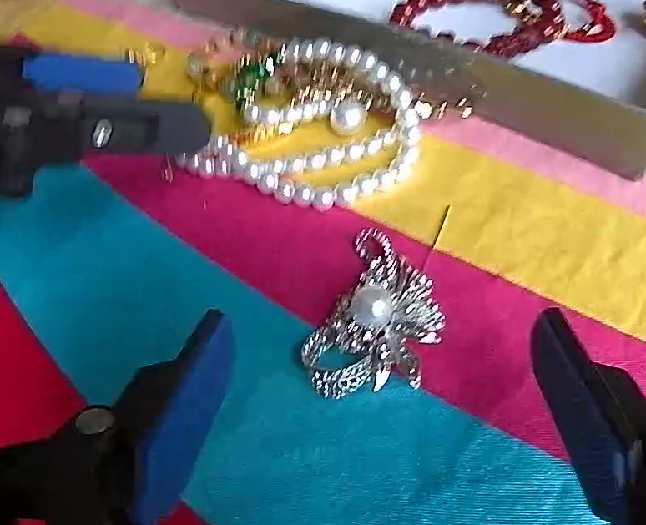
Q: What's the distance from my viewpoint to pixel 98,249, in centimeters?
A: 19.0 centimeters
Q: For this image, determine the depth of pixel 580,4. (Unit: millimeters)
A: 229 millimeters
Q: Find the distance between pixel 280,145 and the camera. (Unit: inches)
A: 8.0 inches
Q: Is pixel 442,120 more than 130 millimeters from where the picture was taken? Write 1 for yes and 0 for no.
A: 1
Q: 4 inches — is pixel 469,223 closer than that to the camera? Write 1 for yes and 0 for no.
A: 0
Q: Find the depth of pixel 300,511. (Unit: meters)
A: 0.124 meters
